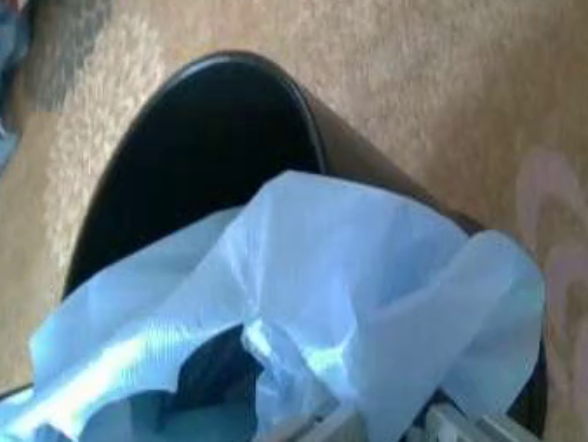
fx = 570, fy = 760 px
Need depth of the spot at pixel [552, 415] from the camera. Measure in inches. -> 15.7 in
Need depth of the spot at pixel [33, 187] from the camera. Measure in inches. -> 42.3 in
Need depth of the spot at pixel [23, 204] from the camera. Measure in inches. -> 42.8 in
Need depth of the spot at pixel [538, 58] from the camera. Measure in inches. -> 18.3 in
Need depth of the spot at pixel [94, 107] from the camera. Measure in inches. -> 38.8 in
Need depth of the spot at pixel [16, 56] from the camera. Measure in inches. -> 48.4 in
